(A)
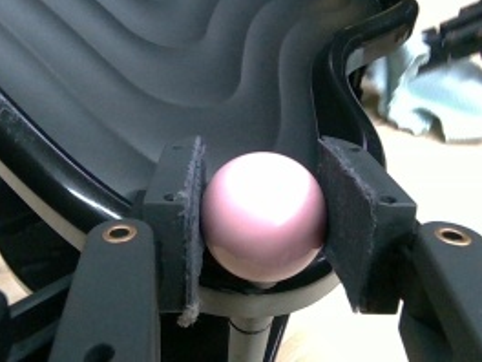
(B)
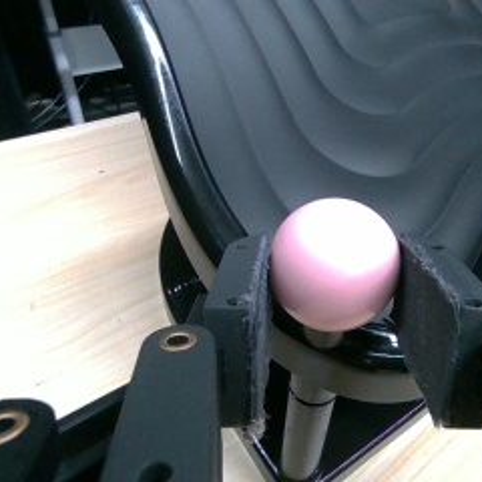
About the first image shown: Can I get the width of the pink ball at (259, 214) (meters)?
roughly 0.028 m

